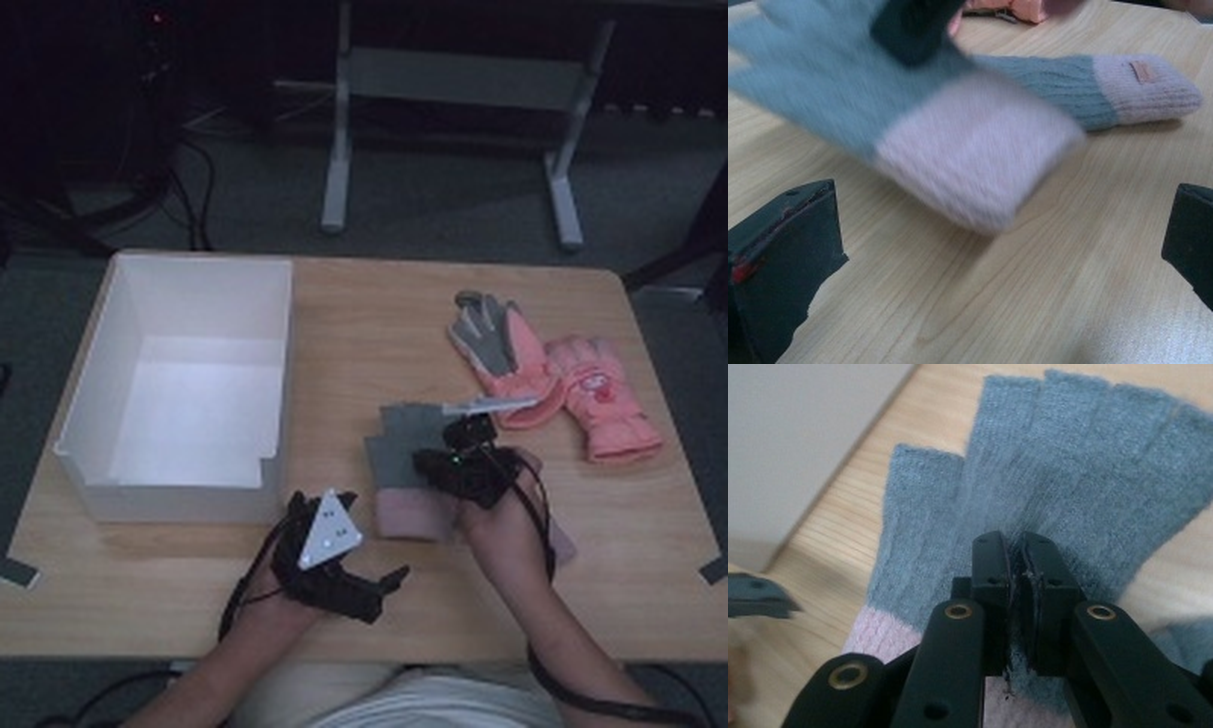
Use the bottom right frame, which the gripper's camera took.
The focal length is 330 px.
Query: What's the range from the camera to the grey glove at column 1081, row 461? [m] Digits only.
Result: 0.145
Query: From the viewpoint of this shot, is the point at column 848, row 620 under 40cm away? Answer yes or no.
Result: yes
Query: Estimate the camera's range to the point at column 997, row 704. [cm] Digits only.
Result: 10.5
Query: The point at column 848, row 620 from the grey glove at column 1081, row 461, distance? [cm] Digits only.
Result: 14.5
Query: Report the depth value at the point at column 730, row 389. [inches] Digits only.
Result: 6.1
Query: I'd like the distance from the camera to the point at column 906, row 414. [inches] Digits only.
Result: 9.3
